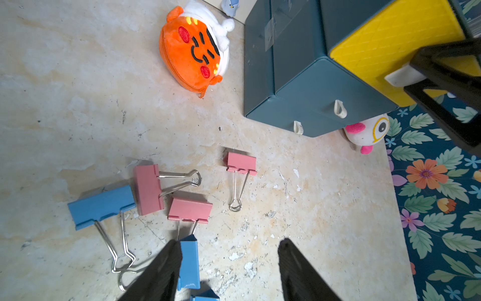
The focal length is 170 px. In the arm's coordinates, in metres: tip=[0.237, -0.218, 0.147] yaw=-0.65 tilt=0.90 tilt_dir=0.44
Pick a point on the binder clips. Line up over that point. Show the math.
Binder clips: pixel (189, 210)
Where the gripper would land: (177, 225)
Offset right in the image: about 0.009 m
Offset up in the image: about 0.017 m
Image right, in the arm's axes = (cos(yaw), sin(yaw)) = (cos(-0.65), sin(-0.65)) = (0.796, -0.605)
Image up, in the arm's axes = (-sin(yaw), cos(yaw)) = (0.605, 0.796)
Move = offset right * image right + offset up * image up = 0.009 * (0.796, -0.605) + 0.017 * (0.605, 0.796) = (0.017, 0.008) m
Target = tip + move = (0.237, -0.218) + (0.017, 0.008) = (0.254, -0.210) m
Distance to move = sqrt(0.017^2 + 0.008^2) = 0.019 m
Lined up before moving (within 0.02 m)? 0.019 < 0.02, so yes
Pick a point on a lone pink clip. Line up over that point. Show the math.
Lone pink clip: pixel (241, 162)
Where the gripper would land: (177, 225)
Offset right in the image: about 0.081 m
Offset up in the image: about 0.080 m
Image right, in the arm's axes = (cos(yaw), sin(yaw)) = (cos(-0.65), sin(-0.65)) = (0.796, -0.605)
Image up, in the arm's axes = (-sin(yaw), cos(yaw)) = (0.605, 0.796)
Move = offset right * image right + offset up * image up = 0.081 * (0.796, -0.605) + 0.080 * (0.605, 0.796) = (0.113, 0.015) m
Target = tip + move = (0.237, -0.218) + (0.113, 0.015) = (0.350, -0.203) m
Distance to move = sqrt(0.113^2 + 0.015^2) = 0.114 m
Lined up before moving (within 0.02 m)? 0.114 >= 0.02, so no
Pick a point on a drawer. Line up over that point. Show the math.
Drawer: pixel (299, 78)
Where the gripper would land: (177, 225)
Offset right in the image: about 0.101 m
Offset up in the image: about 0.157 m
Image right, in the arm's axes = (cos(yaw), sin(yaw)) = (cos(-0.65), sin(-0.65)) = (0.796, -0.605)
Image up, in the arm's axes = (-sin(yaw), cos(yaw)) = (0.605, 0.796)
Move = offset right * image right + offset up * image up = 0.101 * (0.796, -0.605) + 0.157 * (0.605, 0.796) = (0.175, 0.064) m
Target = tip + move = (0.237, -0.218) + (0.175, 0.064) = (0.412, -0.154) m
Distance to move = sqrt(0.175^2 + 0.064^2) = 0.186 m
Lined up before moving (within 0.02 m)? 0.186 >= 0.02, so no
